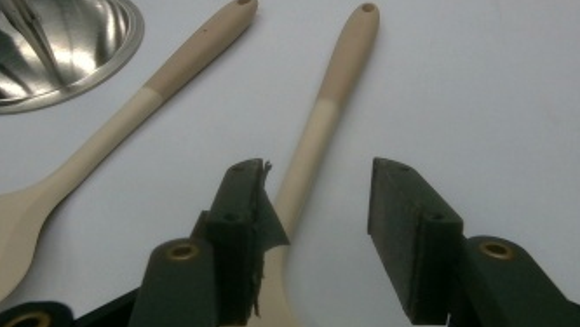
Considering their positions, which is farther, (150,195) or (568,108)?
(568,108)

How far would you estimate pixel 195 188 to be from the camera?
0.199 m

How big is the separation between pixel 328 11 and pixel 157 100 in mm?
150

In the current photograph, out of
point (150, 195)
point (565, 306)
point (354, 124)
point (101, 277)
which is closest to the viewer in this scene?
point (565, 306)

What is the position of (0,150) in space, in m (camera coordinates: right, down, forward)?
(-0.167, -0.008, 0.213)

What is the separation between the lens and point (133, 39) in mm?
268

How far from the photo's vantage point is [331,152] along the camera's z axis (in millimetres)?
214

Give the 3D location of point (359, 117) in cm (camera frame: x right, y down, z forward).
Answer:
(4.2, -2.8, 23.0)

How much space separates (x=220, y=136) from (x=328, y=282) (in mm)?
103

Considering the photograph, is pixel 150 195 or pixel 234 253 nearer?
pixel 234 253

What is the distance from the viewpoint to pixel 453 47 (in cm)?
26.8

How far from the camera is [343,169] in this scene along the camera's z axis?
0.208 metres

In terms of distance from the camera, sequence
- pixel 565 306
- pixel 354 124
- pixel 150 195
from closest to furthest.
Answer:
pixel 565 306
pixel 150 195
pixel 354 124

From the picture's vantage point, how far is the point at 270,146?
21.6 cm

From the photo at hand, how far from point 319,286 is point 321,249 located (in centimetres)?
1.8

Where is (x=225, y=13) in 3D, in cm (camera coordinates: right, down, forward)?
(-4.5, -10.5, 26.3)

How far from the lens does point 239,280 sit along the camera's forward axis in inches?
2.90

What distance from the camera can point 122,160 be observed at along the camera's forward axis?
209 millimetres

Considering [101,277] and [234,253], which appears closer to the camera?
[234,253]

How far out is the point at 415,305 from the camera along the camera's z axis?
7.7cm

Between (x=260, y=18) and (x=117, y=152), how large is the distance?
5.85 inches

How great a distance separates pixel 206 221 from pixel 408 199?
0.041 meters

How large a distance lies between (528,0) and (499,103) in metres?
0.127
